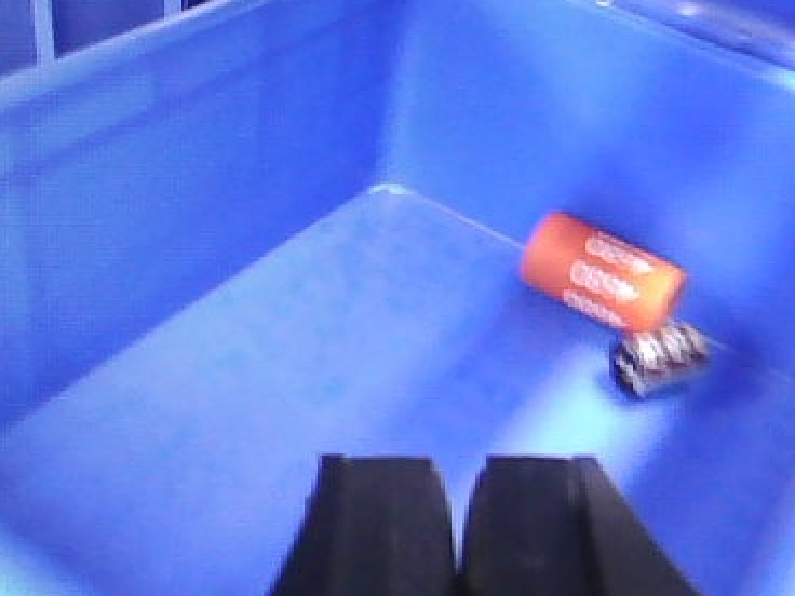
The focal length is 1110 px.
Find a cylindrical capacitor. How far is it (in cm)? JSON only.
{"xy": [662, 359], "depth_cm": 54.8}
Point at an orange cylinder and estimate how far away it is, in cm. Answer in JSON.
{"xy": [599, 271], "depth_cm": 57.6}
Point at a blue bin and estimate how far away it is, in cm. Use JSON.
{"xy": [197, 303], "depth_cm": 54.5}
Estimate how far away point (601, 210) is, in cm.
60.2
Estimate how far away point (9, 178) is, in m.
0.405
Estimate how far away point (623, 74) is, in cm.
55.9
